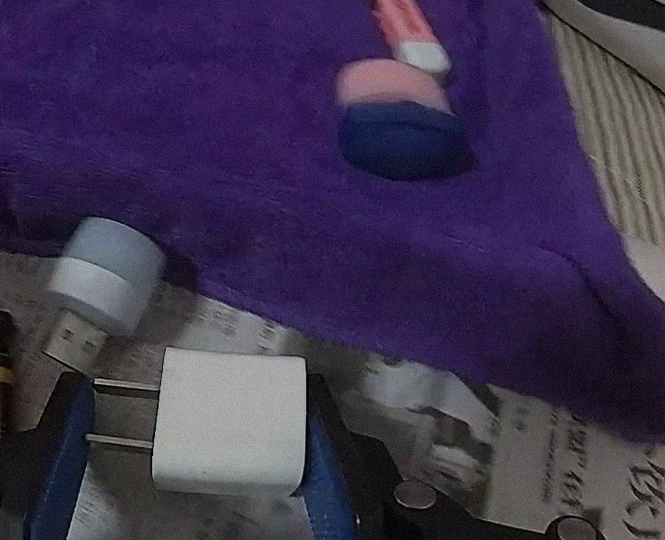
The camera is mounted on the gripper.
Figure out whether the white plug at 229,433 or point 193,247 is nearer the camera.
The white plug at 229,433 sits closer.
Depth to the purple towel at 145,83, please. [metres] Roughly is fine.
0.17 m.
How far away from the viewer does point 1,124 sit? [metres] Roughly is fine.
Close to 0.15 m.
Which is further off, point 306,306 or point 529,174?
Point 529,174, it's more distant.
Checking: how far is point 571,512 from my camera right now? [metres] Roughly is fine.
It's roughly 0.13 m from the lens.
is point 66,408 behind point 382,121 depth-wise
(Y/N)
N
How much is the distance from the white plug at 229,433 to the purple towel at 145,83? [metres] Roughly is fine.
Around 0.13 m.
